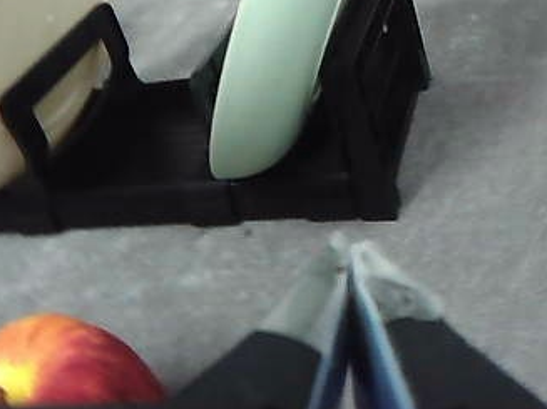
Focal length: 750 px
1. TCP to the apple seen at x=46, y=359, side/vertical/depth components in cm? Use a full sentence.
To land the fingertips on the apple seen at x=46, y=359, translate the gripper 9.0 centimetres to the left, 7.6 centimetres down and 6.7 centimetres forward.
